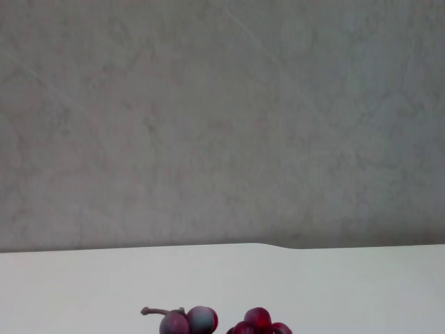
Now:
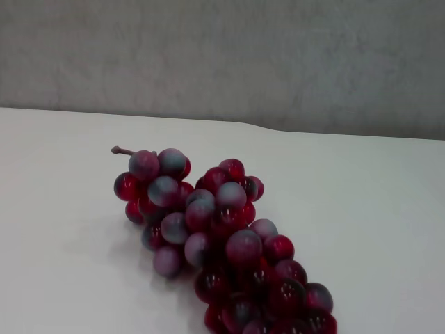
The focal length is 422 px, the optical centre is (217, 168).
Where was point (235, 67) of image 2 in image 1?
[245, 192]
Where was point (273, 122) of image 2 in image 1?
[287, 239]
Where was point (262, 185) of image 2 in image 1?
[289, 330]
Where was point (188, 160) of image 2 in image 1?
[215, 314]
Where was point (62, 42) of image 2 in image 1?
[84, 186]
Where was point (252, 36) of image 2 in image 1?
[258, 163]
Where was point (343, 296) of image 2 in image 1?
out of view
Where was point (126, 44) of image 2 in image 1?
[143, 182]
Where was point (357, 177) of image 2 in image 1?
[380, 298]
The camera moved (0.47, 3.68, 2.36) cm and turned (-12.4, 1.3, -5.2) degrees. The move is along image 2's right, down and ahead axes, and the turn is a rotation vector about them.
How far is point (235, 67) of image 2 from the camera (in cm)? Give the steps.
Same point in image 1: (245, 192)
Lens distortion: small
Without the rotation = (245, 192) rotated by (12.4, -1.3, 5.2) degrees = (237, 102)
Shift in y = 102 − 67 = 35 px
Pixels from centre = 102 − 168 = -66 px
Depth = (focal length × move down − pixels from centre × move ahead) ÷ shift = (422 × 3.68 − (-66) × 2.36) ÷ 35 = (1552.96 − (-155.76)) ÷ 35 = 1708.72 ÷ 35 = 48.8 cm
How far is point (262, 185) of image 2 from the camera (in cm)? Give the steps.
Same point in image 1: (289, 330)
Lens distortion: small
Without the rotation = (289, 330) rotated by (12.4, -1.3, 5.2) degrees = (265, 237)
Shift in y = 237 − 185 = 52 px
Pixels from centre = 237 − 168 = 69 px
Depth = (focal length × move down − pixels from centre × move ahead) ÷ shift = (422 × 3.68 − 69 × 2.36) ÷ 52 = (1552.96 − 162.84) ÷ 52 = 1390.12 ÷ 52 = 26.7 cm
